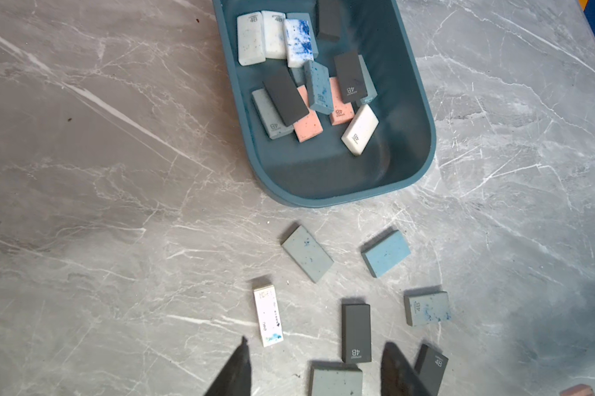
(1) In a selfie-style mirrored version of this photo, is the light blue eraser at pixel 390,251 on the right side?
Solution: no
(2) Of right or left, which half of the picture contains the light blue eraser at pixel 390,251?
Solution: right
